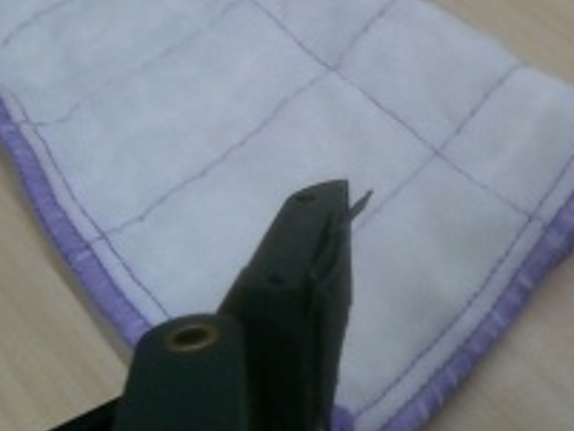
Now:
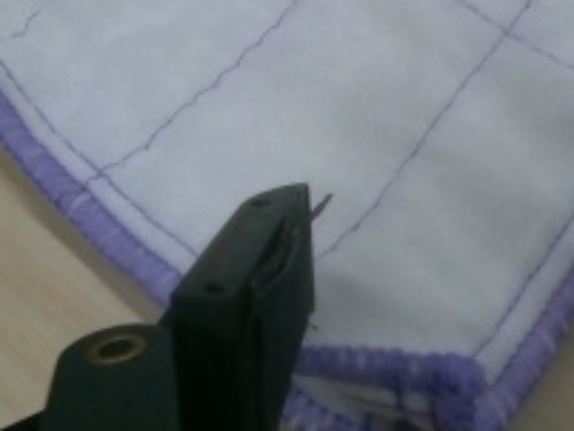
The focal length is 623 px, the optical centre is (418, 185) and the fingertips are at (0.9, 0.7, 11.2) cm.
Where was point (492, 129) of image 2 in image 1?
[410, 232]
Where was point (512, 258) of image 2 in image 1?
[407, 338]
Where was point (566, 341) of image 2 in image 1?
[438, 412]
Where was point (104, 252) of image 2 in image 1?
[93, 298]
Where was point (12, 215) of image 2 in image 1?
[33, 261]
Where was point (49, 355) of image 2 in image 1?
[42, 374]
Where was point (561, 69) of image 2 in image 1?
[474, 188]
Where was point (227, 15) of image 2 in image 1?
[221, 119]
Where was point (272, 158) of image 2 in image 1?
[235, 237]
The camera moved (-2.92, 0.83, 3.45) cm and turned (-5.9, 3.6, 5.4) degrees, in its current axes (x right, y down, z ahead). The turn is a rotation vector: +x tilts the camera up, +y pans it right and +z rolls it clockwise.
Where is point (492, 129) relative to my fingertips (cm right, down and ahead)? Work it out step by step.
In image 1: (410, 232)
Lens distortion: small
With the camera's turn undone = (410, 232) rotated by (5.9, -3.6, -5.4) degrees = (372, 170)
Disparity in x = 372 - 492 = -120 px
Pixels from centre = 372 - 418 = -46 px
Depth = (focal length × move right - pixels from centre × move ahead) / disparity = (623 × (-2.92) - (-46) × 3.45) / (-120) = (-1819.16 - (-158.7)) / (-120) = -1660.46 / (-120) = 13.8 cm
Right of the camera = (x - centre x) × depth / focal length = (492 - 418) × 13.8 / 623 = 1.6 cm
Down from the camera = (y - centre y) × depth / focal length = (129 - 185) × 13.8 / 623 = -1.2 cm
From the fingertips = (right, down, depth) - fingertips = (1.6, -1.2, 13.8) - (0.9, 0.7, 11.2) = (0.7, -1.9, 2.6) cm
Between the fingers? no
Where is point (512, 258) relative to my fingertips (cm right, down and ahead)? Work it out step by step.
In image 1: (407, 338)
Lens distortion: small
With the camera's turn undone = (407, 338) rotated by (5.9, -3.6, -5.4) degrees = (380, 274)
Disparity in x = 380 - 512 = -132 px
Pixels from centre = 380 - 418 = -38 px
Depth = (focal length × move right - pixels from centre × move ahead) / disparity = (623 × (-2.92) - (-38) × 3.45) / (-132) = (-1819.16 - (-131.1)) / (-132) = -1688.06 / (-132) = 12.8 cm
Right of the camera = (x - centre x) × depth / focal length = (512 - 418) × 12.8 / 623 = 1.9 cm
Down from the camera = (y - centre y) × depth / focal length = (258 - 185) × 12.8 / 623 = 1.5 cm
From the fingertips = (right, down, depth) - fingertips = (1.9, 1.5, 12.8) - (0.9, 0.7, 11.2) = (1.0, 0.8, 1.6) cm
Between the fingers? maybe
